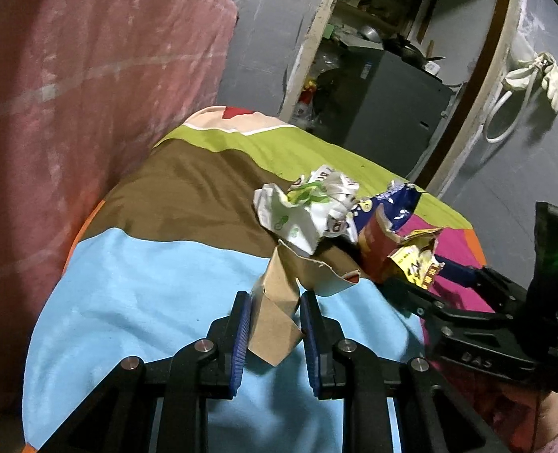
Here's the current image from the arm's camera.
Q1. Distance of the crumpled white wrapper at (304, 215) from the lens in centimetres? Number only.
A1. 15.1

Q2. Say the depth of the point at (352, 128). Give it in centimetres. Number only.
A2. 108.6

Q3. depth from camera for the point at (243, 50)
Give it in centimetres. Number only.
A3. 57.3

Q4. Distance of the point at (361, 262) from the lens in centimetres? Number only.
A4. 18.3

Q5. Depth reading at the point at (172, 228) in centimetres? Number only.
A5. 15.4

